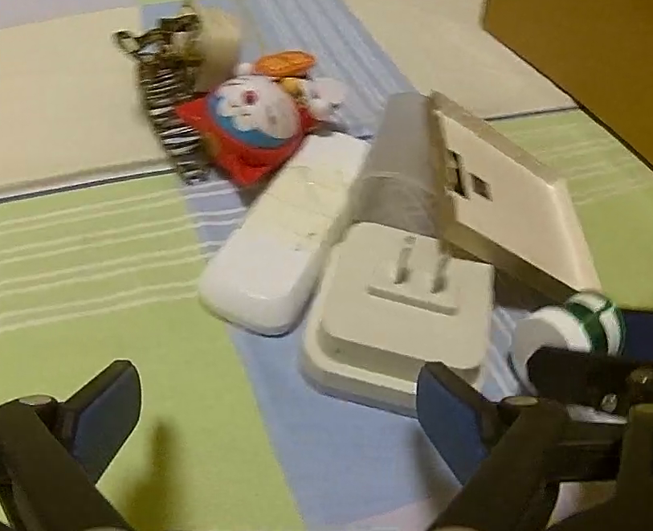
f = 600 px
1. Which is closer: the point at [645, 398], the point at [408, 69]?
The point at [645, 398].
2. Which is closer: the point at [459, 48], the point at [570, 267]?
The point at [570, 267].
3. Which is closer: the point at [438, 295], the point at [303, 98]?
The point at [438, 295].
